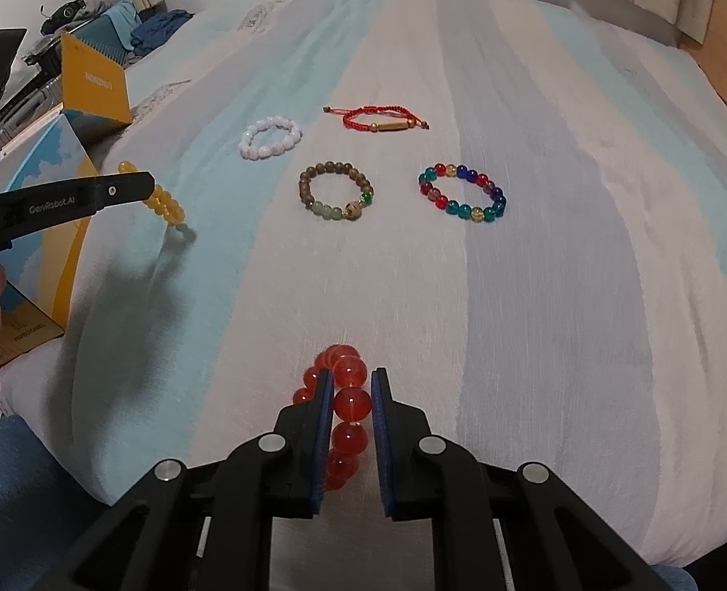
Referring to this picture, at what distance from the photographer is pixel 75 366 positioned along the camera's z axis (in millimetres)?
192

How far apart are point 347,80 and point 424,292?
347 mm

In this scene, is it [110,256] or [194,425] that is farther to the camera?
[110,256]

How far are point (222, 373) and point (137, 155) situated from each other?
1.117 feet

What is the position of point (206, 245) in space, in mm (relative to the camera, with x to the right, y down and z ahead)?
(-121, -39, 239)

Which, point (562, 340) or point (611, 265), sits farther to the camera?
point (611, 265)

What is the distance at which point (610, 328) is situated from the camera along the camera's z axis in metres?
0.18

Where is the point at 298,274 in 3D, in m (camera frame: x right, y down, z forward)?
(-0.043, -0.014, 0.218)

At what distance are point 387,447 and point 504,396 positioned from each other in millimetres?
116

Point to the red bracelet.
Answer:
[344, 411]

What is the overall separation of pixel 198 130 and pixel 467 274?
35.7 cm

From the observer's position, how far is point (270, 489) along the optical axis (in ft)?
0.21

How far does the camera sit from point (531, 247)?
8.54 inches

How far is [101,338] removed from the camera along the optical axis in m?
0.20

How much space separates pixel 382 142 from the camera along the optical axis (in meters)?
0.29

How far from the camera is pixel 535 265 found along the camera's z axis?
0.686 ft

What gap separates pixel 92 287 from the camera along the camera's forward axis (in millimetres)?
228

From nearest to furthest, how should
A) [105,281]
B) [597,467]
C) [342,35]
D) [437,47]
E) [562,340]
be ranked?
1. [597,467]
2. [562,340]
3. [105,281]
4. [437,47]
5. [342,35]
